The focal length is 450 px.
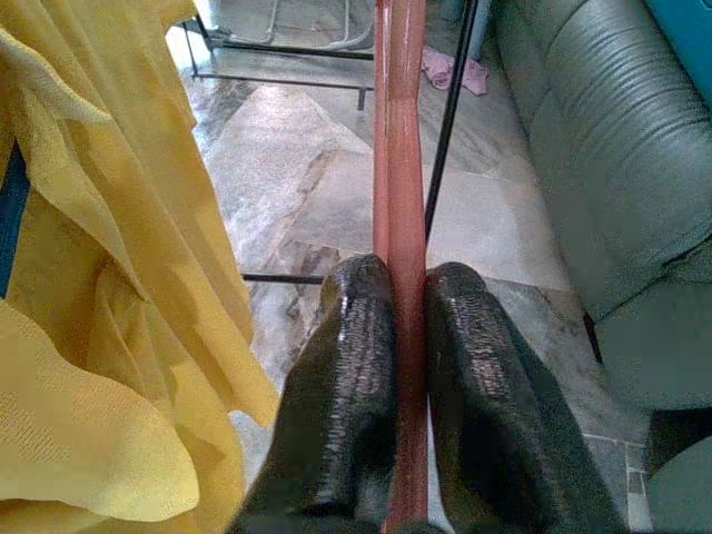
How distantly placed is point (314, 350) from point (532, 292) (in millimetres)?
1001

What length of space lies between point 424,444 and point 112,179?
0.643 ft

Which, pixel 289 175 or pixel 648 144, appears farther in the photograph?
pixel 289 175

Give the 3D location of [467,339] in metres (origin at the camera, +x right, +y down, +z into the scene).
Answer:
(0.017, 0.011, 0.067)

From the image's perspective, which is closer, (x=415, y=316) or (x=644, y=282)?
(x=415, y=316)

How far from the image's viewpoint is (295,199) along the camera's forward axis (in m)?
1.05

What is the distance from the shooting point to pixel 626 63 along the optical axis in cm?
72.5

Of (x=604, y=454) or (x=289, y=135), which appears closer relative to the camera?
(x=604, y=454)

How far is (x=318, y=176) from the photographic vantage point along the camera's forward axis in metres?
1.10

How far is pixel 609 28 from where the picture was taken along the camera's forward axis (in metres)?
0.77

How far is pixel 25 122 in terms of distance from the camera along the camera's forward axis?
0.15 meters

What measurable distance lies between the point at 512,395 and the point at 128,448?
18.2 cm

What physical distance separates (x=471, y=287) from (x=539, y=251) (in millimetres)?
1051

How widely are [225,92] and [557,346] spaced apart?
3.385ft

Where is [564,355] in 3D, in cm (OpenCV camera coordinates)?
(42.2, 18.8, 91.5)

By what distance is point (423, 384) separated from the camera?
0.09 metres

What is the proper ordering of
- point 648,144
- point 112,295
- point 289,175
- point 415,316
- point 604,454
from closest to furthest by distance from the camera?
point 415,316 → point 112,295 → point 648,144 → point 604,454 → point 289,175

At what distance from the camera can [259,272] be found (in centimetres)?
93.6

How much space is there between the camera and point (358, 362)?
64mm

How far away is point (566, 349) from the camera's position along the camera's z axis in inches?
36.27

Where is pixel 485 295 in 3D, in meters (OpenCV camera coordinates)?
(0.022, 0.006, 0.077)

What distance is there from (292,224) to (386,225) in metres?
0.92

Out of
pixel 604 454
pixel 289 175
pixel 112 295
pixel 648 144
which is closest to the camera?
pixel 112 295
